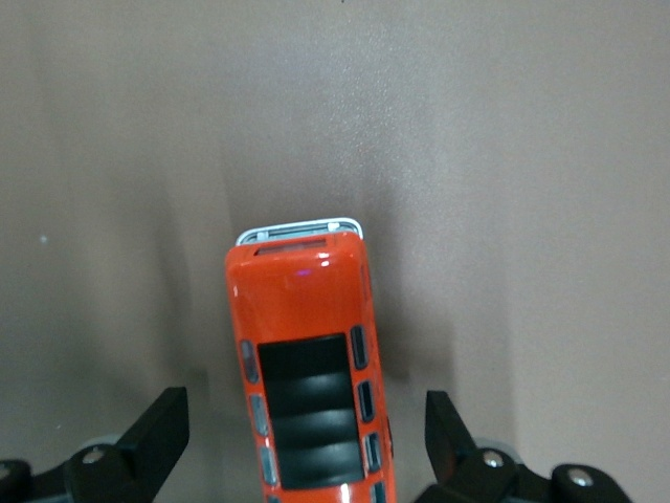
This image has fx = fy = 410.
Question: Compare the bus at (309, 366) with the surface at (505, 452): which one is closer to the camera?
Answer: The surface at (505, 452).

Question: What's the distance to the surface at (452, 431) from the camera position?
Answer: 12 centimeters.

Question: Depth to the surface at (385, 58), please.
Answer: 17 centimeters.

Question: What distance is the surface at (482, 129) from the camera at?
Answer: 17 centimeters.

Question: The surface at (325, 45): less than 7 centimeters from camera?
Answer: No.

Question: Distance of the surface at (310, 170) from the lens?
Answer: 17 centimeters.

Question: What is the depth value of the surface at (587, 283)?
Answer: 18 centimeters.

